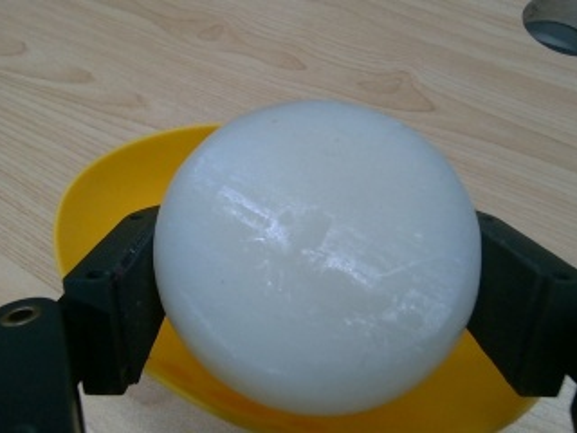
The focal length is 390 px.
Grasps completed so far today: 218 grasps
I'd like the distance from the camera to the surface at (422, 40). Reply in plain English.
Depth: 21.1 cm.
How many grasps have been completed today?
218 grasps have been completed so far today.
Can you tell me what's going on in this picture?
A shiny white rounded object sits between two black gripper fingers, above a yellow dish on a surface with a light wood grain.
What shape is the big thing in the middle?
Round, like a ball
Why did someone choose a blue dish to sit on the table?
The dish on the table is actually yellow, not blue.
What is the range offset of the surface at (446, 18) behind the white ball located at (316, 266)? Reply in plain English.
by 15.0 cm
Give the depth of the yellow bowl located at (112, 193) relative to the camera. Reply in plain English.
Its depth is about 10.2 cm.
